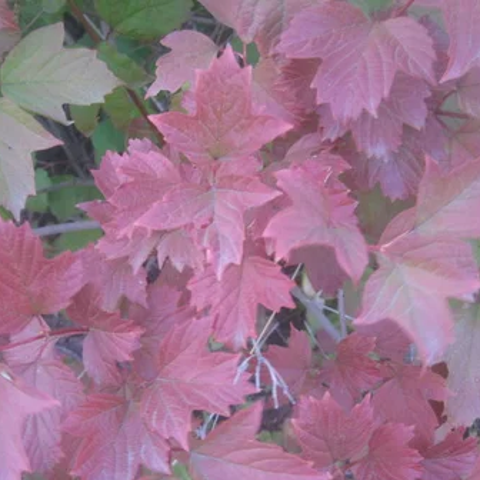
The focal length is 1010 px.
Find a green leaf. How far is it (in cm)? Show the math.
Location: (53, 75)
Edges: (2, 67), (117, 83)
Span in the image = √((117 − 2)² + (83 − 67)²) = 116 px
True span ≈ 7.5 cm
Distance from the camera = focal length × true span / span in the image = 1010 × 7.5 / 116 = 65.3 cm
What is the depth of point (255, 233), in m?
0.54
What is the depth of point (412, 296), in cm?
48.1
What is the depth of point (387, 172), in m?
0.58
